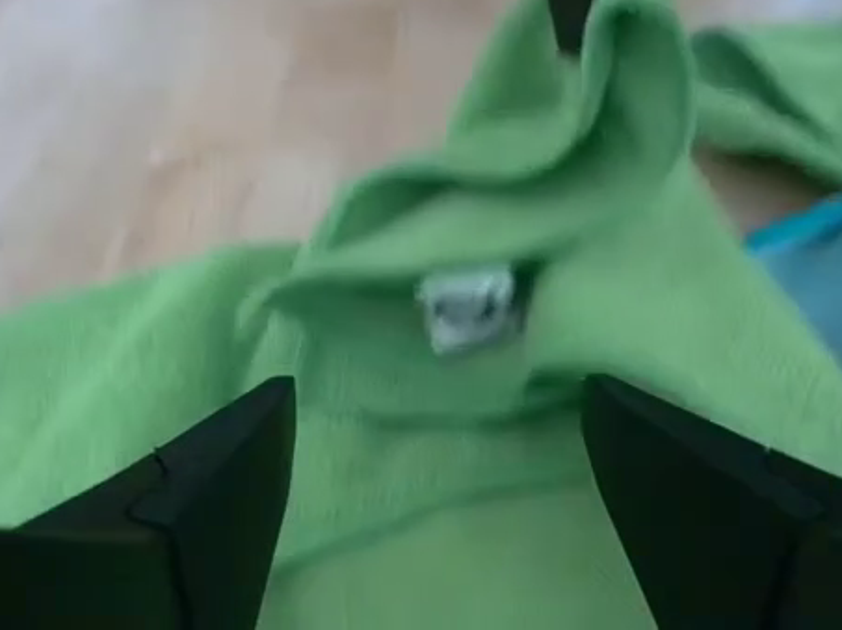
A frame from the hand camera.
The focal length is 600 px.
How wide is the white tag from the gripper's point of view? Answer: ~2.1 centimetres
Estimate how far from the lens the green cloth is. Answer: ~13.5 centimetres
